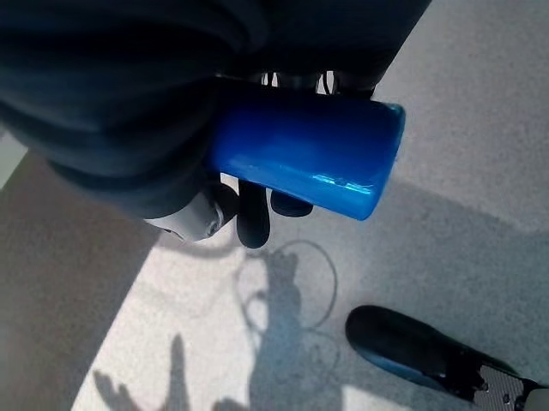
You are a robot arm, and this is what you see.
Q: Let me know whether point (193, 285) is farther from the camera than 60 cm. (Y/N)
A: N.
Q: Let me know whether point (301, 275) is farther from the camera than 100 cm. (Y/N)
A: N.
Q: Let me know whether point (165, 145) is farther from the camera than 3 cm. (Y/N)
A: Y.
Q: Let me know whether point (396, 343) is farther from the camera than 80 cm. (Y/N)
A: N.
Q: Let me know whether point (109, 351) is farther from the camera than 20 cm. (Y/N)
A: Y.
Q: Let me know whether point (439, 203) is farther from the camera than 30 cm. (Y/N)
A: Y.
